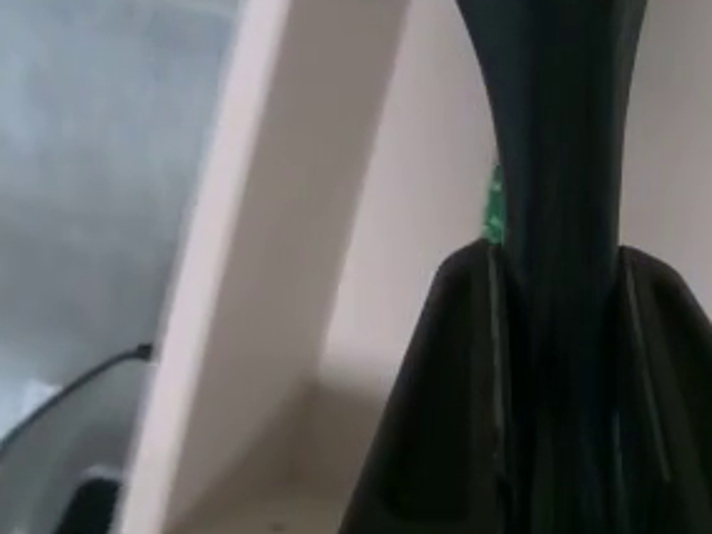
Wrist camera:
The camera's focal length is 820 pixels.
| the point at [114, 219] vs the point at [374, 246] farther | The point at [114, 219]. |
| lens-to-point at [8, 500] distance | 69.7 cm. |
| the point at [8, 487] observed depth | 70.1 cm. |
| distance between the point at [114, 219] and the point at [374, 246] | 60.5 cm. |
